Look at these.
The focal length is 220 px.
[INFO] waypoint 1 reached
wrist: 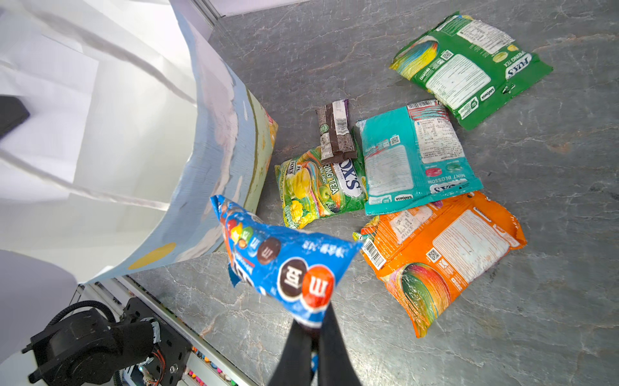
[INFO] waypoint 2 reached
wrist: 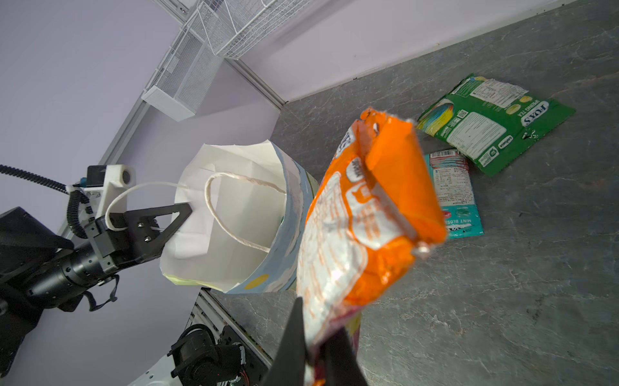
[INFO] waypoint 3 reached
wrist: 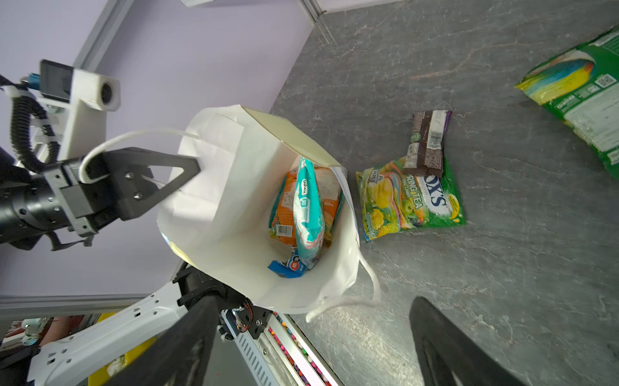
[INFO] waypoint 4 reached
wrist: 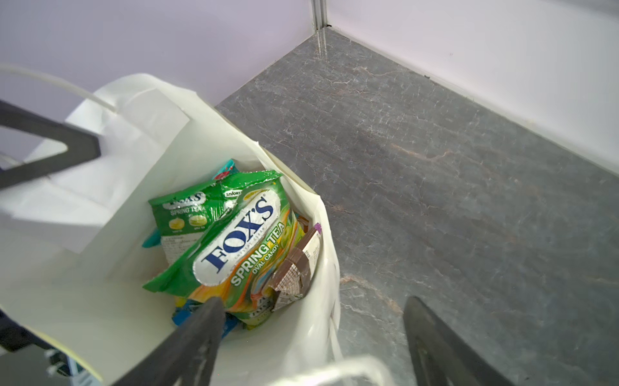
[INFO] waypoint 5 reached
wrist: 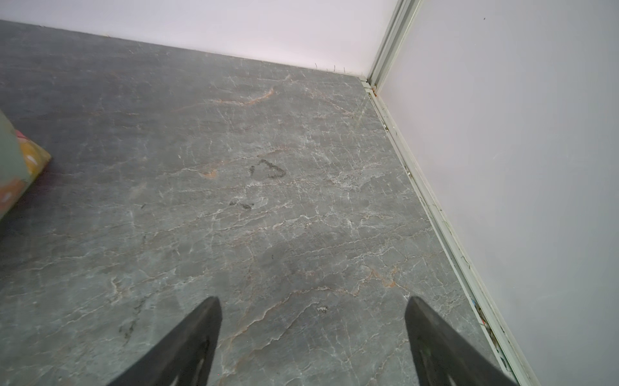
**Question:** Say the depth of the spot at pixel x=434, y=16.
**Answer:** 400 mm

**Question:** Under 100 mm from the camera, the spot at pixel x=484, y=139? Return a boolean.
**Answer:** False

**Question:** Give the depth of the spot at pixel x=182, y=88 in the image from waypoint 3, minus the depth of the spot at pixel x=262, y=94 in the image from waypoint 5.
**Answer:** 152 mm

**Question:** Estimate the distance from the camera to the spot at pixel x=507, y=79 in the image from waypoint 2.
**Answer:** 371 mm

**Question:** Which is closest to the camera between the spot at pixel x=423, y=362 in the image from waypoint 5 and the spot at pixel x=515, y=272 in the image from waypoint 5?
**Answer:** The spot at pixel x=423, y=362 in the image from waypoint 5

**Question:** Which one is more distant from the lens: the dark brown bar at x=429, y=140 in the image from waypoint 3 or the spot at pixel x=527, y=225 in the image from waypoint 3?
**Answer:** The dark brown bar at x=429, y=140 in the image from waypoint 3

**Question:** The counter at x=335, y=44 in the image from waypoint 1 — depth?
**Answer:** 449 mm

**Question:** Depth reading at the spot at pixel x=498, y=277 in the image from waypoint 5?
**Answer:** 300 mm

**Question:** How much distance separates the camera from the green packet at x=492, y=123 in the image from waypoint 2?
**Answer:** 329 mm

